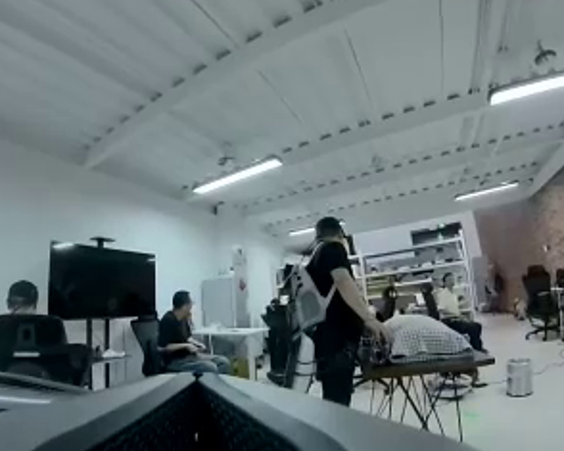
how much farther the spot at pixel 194,217 is than the spot at pixel 187,56: 2.45 m
how much farther the spot at pixel 25,123 is than the spot at pixel 352,296: 0.61 m
how much farther the spot at pixel 129,269 is than the spot at pixel 4,263: 0.83 m
sensor-to-spot at pixel 323,290 distance: 1.59 m
distance between the spot at pixel 129,269 and the spot at pixel 4,263: 1.26 m
point-to-point distance the spot at pixel 352,296–the spot at pixel 25,123: 3.24 m
spatial distance the spot at pixel 194,217 to the spot at pixel 187,56: 2.81 m
